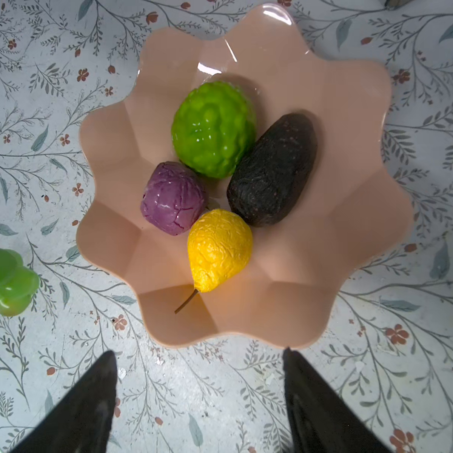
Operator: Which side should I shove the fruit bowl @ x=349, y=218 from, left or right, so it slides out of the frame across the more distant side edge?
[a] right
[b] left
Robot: a
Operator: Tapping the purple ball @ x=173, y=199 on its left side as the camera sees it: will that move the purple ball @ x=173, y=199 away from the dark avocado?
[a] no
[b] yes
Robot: a
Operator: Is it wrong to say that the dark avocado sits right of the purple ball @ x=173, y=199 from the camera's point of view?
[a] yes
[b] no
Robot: b
